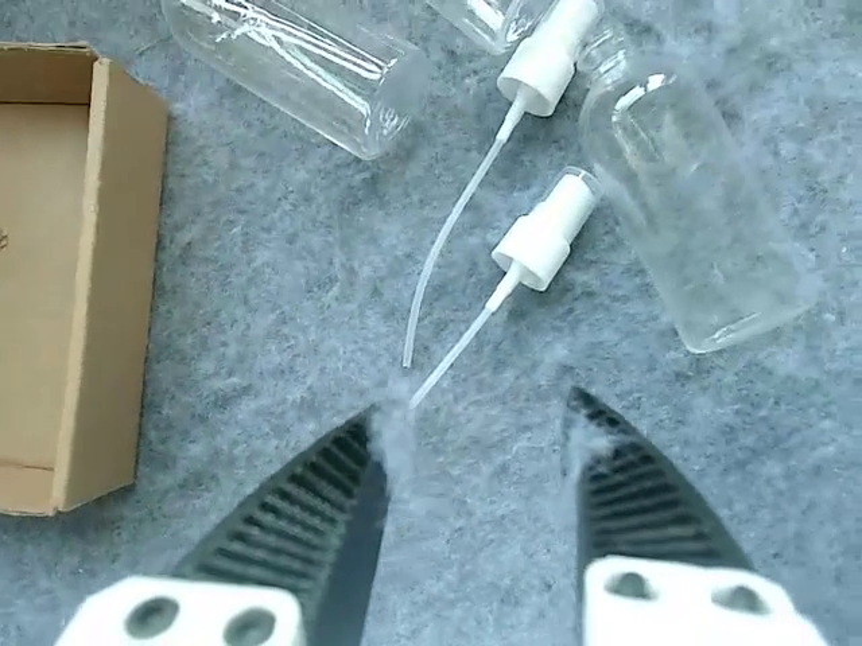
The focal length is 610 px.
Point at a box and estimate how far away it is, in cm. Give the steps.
Position in the image: (82, 271)
Edge pixels: (84, 46), (84, 504)
Span in pixels = 504 - 46 = 458 px
True span ~ 15.8 cm
Depth = focal length * true span / span in pixels = 610 * 15.8 / 458 = 21.0 cm
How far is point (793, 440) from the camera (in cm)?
21.0
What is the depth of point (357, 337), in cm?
23.2
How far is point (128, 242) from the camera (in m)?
0.227
